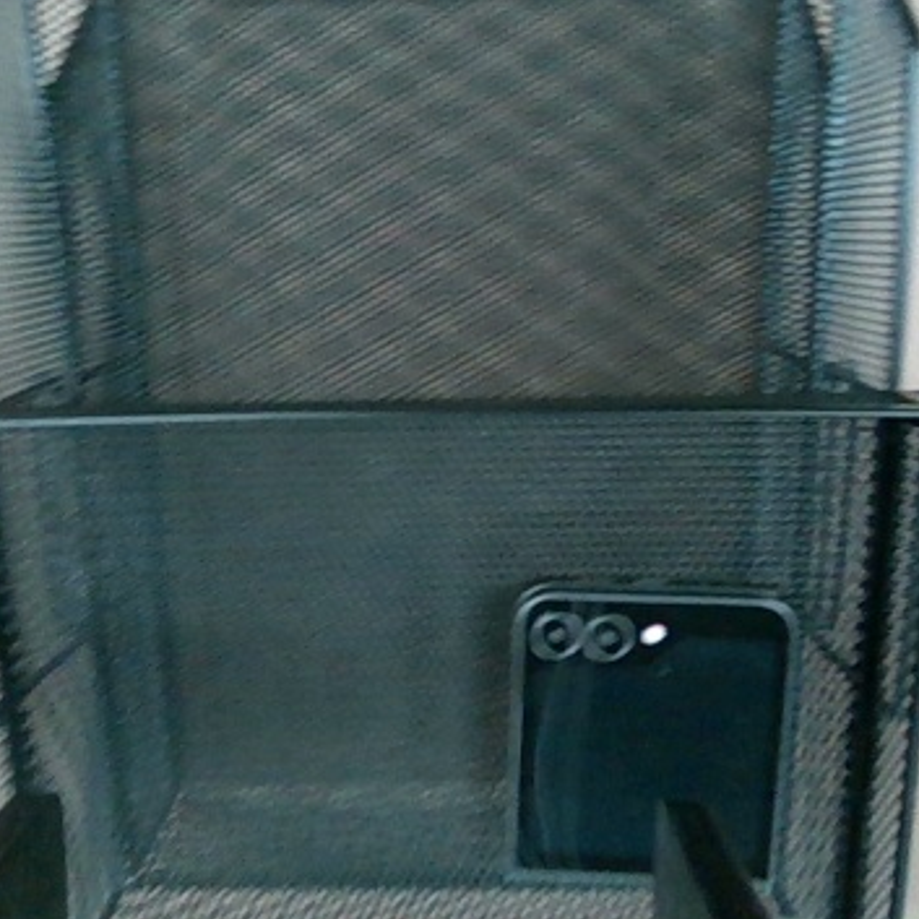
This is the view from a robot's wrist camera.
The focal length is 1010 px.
fingertips—the squarish black folded phone at (652,730) distance (centimeters)? Tell me briefly. Around 12.2 centimetres to the squarish black folded phone at (652,730).
